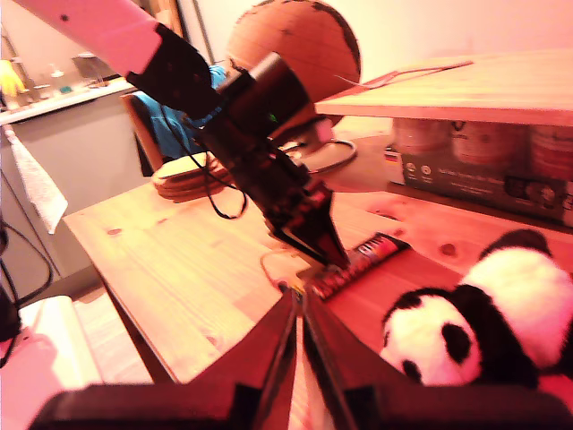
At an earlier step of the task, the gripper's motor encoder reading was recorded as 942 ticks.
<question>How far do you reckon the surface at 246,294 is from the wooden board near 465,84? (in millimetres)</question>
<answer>389 millimeters</answer>
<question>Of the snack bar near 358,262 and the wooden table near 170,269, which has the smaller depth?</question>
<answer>The snack bar</answer>
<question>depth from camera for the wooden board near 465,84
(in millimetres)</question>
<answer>536 millimeters</answer>
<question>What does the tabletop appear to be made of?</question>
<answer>Light-coloured wood</answer>
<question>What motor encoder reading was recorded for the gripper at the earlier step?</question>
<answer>The recorded encoder reading was 942 ticks.</answer>
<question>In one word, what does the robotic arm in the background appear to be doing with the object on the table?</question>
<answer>Grasping</answer>
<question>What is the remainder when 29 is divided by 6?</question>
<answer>The remainder is 5</answer>
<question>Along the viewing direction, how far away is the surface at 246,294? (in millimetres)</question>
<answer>469 millimeters</answer>
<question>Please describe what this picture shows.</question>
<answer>A black robotic arm reaches down to a small wrapped packet on a wooden table, with a panda plush toy lying nearby and a large globe-like ball in the background.</answer>
